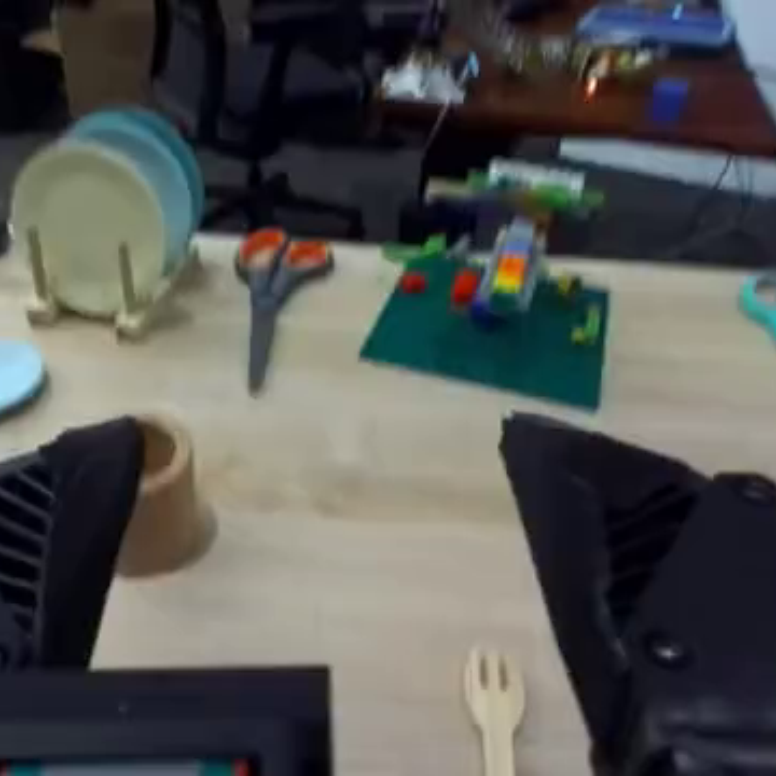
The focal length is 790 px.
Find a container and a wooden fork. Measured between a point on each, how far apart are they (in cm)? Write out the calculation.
Container: at (158, 494), depth ≈ 36.1 cm
Wooden fork: at (494, 701), depth ≈ 33.7 cm
Difference across the image ≈ 17.1 cm
Depth difference = 36.1 - 33.7 = 2.4 cm
Distance = √(difference across the image² + depth difference²) = √(17.1² + 2.4²) = 17.3 cm
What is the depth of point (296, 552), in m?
0.404
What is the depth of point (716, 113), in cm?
131.0
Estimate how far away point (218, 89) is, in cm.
199.7
